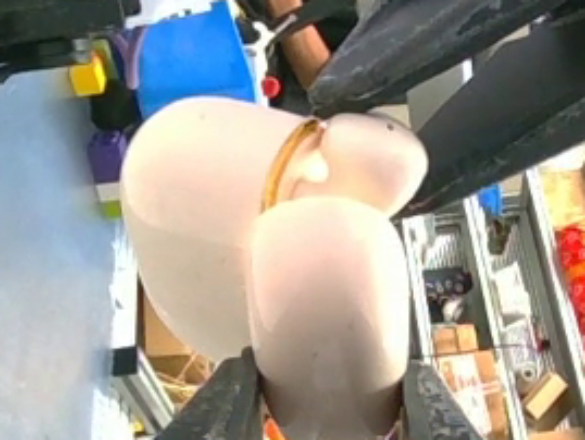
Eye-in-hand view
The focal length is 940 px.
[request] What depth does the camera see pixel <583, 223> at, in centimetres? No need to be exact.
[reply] 418
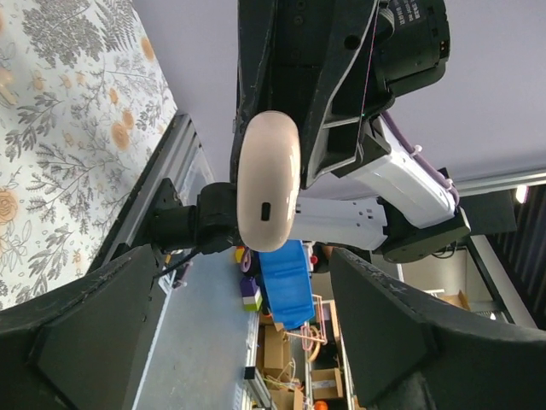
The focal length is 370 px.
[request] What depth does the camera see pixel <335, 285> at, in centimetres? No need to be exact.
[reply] 14
